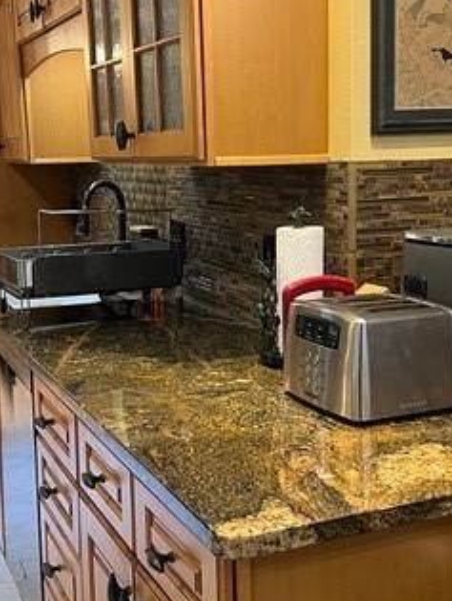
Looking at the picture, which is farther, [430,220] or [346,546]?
[430,220]

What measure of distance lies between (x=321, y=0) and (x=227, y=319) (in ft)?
3.20

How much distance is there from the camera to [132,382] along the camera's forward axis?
193 centimetres

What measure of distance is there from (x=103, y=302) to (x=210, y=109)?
44.9 inches

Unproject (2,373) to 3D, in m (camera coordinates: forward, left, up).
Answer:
(2.72, 0.66, -0.21)

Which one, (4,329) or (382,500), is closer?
(382,500)

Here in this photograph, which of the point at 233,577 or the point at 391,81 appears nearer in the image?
the point at 233,577

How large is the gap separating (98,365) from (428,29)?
1071 millimetres

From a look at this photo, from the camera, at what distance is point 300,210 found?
6.74 ft

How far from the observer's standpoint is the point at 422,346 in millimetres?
1563

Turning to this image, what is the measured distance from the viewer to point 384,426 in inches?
60.7

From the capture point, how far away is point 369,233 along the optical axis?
2.04 meters

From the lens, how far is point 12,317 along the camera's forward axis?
2.77 m

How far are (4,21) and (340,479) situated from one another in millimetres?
3150

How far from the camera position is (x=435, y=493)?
1.26m

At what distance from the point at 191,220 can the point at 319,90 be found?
964mm

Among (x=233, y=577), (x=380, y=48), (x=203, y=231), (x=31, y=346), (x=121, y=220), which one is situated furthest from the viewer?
(x=121, y=220)

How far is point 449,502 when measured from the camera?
1247 mm

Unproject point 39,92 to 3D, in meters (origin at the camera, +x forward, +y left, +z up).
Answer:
(3.68, 0.75, 0.84)

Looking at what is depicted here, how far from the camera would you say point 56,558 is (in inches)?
85.6

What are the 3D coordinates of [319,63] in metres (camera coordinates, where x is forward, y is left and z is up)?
(2.03, -0.21, 0.53)

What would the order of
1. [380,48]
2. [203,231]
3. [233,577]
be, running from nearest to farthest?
[233,577] < [380,48] < [203,231]

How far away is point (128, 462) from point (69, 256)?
122cm
